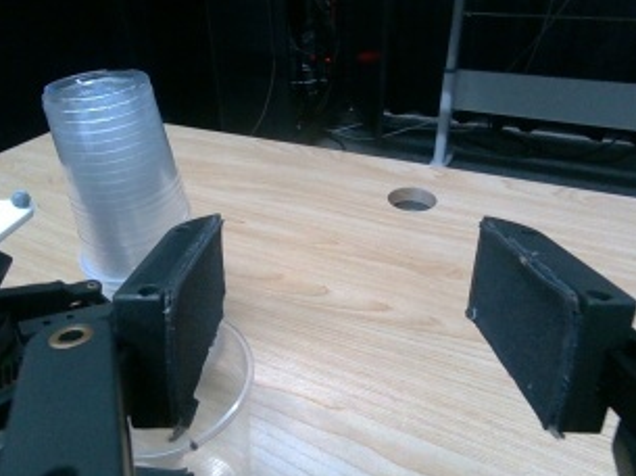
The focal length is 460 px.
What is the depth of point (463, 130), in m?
2.152
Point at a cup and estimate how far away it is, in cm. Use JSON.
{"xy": [128, 199], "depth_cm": 21.7}
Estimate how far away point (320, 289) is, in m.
0.361
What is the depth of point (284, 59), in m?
1.624
